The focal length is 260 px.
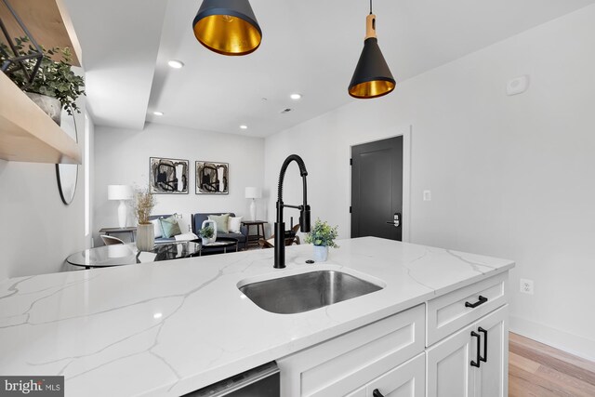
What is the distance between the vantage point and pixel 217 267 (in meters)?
1.20

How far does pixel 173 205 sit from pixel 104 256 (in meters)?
3.49

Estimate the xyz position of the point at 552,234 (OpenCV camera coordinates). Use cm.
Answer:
(208, 30, 215)

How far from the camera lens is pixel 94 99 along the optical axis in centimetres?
335

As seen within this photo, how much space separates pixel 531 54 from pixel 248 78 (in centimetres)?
278

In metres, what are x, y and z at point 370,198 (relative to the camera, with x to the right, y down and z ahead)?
(1.02, 0.00, 3.68)

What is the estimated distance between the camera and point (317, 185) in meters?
4.71

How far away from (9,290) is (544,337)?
11.1 feet

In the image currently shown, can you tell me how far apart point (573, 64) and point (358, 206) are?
249 cm

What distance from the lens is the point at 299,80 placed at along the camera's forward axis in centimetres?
327

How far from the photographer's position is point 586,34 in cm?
200

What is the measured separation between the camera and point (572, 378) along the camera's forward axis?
178cm

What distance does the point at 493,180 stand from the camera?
98.0 inches

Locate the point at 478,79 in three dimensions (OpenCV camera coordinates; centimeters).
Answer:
(177, -117, 259)

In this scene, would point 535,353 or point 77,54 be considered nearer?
point 77,54

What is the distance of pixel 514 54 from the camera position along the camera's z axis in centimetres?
236

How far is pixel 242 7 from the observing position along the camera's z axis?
0.90 m

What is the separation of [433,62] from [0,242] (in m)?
3.55

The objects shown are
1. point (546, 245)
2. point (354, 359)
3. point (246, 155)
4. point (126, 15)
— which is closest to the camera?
point (354, 359)

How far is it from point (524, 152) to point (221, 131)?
5203 mm

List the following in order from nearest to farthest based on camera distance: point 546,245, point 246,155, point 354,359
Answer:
point 354,359
point 546,245
point 246,155

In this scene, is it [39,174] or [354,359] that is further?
[39,174]

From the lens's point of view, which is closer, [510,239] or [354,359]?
[354,359]
